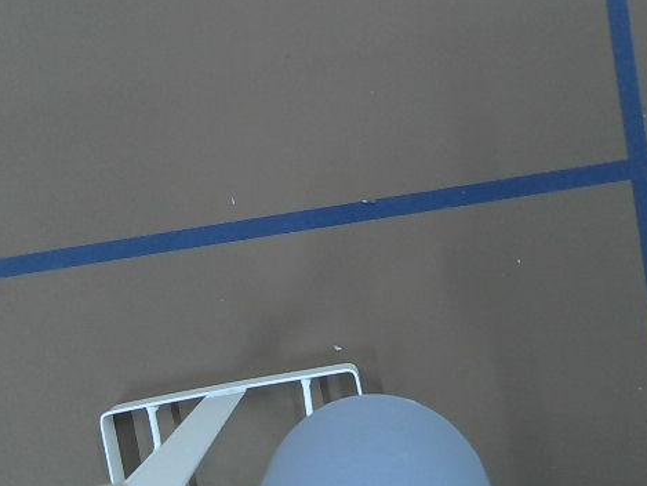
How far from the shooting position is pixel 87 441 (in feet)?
1.096

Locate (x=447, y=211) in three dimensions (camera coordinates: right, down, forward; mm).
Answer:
(63, -16, 324)

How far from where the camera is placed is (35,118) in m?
0.334

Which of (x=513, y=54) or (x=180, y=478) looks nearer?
(x=180, y=478)

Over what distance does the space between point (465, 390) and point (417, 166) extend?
0.381 ft

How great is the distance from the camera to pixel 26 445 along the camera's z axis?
13.21 inches

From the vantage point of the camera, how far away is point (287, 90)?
327 millimetres

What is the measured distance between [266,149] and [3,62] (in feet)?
0.475

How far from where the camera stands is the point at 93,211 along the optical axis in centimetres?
33.3

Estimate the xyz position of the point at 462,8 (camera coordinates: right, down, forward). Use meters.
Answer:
(0.069, -0.117, 0.322)

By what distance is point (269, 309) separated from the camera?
0.329 m

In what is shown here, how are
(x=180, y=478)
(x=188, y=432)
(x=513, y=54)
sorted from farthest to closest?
1. (x=513, y=54)
2. (x=188, y=432)
3. (x=180, y=478)

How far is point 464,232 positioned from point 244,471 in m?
0.167

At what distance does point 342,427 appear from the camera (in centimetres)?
16.0

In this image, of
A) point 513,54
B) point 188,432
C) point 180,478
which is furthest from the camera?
point 513,54

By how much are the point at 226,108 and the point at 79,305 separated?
0.128 m

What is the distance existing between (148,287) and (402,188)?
5.52 inches

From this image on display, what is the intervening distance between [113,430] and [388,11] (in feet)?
0.838

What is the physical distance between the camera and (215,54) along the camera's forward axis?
1.079 feet

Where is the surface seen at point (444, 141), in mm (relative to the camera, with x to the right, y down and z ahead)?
(61, -51, 323)

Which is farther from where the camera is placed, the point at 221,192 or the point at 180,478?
the point at 221,192

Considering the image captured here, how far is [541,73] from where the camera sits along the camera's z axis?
0.320 meters
